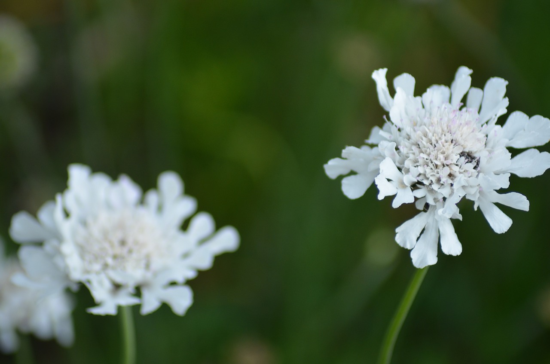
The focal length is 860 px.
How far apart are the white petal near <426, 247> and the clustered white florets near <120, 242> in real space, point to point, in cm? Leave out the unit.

7.2

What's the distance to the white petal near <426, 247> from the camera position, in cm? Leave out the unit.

16.6

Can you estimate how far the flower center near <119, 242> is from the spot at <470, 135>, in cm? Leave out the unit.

8.2

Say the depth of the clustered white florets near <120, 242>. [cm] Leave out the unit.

19.7

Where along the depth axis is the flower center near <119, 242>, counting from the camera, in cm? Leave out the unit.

19.7

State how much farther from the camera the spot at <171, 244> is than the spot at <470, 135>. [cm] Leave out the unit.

2.7

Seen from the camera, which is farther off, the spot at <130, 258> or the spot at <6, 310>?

spot at <6, 310>

